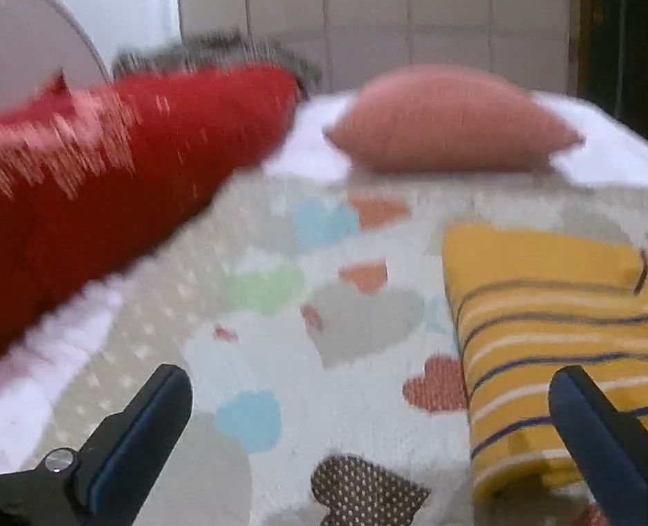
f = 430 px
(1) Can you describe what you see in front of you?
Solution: I'm looking across a bed with a pale cover decorated with colourful hearts. There's a large red pillow or bolster on the left, a pink cushion towards the back, and a folded yellow striped cloth on the right. The two dark fingers of my gripper show at the bottom of the view.
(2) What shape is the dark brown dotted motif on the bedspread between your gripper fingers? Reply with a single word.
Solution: Heart
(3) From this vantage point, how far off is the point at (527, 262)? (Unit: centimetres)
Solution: Judging by eye, the point at (527, 262) is 31.2 cm from the camera.
